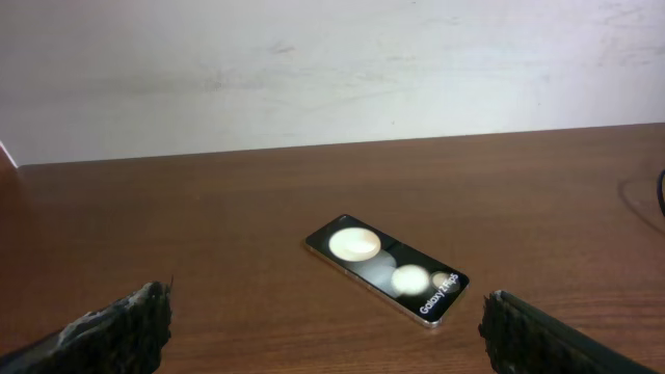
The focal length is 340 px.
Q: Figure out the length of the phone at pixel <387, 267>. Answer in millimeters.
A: About 166 millimeters
